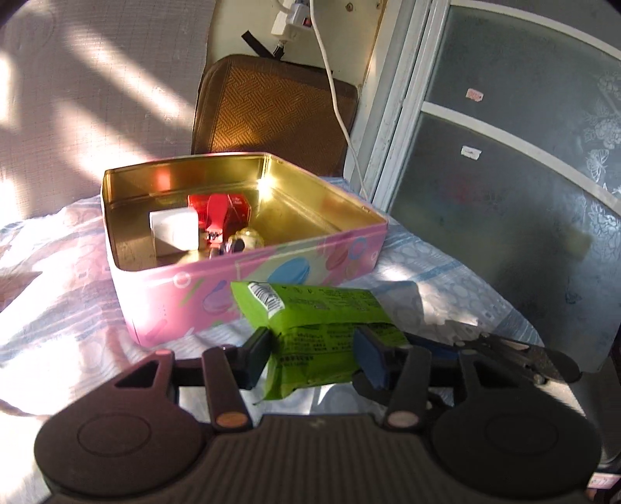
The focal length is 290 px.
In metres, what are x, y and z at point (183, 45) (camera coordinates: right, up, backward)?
(-0.209, 0.346, -0.315)

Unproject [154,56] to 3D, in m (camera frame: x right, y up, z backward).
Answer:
(-0.248, 0.321, -0.297)

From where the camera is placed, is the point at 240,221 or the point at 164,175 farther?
the point at 164,175

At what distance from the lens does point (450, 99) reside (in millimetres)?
468

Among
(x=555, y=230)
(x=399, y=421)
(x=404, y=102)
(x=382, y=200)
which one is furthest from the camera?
(x=382, y=200)

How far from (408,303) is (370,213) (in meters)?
0.128

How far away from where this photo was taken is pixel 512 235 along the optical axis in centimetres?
45.2

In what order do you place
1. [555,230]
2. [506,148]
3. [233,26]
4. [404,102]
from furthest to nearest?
1. [404,102]
2. [506,148]
3. [555,230]
4. [233,26]

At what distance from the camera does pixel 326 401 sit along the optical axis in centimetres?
20.4

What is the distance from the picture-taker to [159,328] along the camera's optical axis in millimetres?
200

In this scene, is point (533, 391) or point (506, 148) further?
point (506, 148)

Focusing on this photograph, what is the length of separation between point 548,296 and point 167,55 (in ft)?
2.528

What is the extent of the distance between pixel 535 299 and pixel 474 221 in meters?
0.198

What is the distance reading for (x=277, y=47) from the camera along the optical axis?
408mm

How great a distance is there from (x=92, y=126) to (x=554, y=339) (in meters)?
0.881

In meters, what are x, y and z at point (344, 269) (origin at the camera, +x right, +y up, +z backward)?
(0.030, -0.002, -0.325)

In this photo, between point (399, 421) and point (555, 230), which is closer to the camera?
point (399, 421)

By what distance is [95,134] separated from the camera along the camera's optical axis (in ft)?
1.015

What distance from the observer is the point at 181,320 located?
211 millimetres

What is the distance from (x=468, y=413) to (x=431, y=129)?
601 millimetres

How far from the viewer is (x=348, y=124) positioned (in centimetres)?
61.5

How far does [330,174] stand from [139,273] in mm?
569

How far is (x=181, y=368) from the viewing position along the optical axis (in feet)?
0.278
